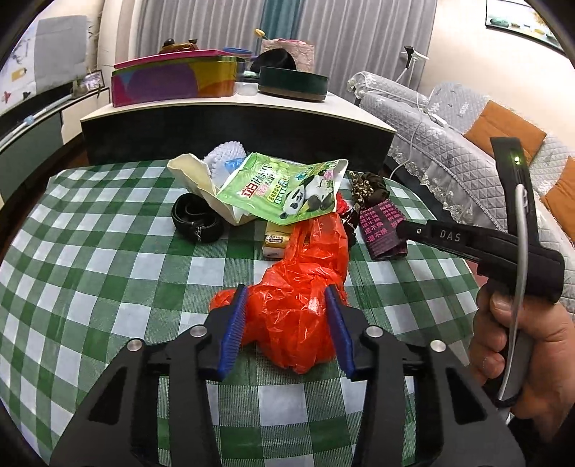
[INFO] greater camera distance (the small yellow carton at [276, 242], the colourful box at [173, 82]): the colourful box
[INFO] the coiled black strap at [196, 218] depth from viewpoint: 206 mm
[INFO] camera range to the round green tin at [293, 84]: 334 mm
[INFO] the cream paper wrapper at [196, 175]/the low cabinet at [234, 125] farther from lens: the low cabinet
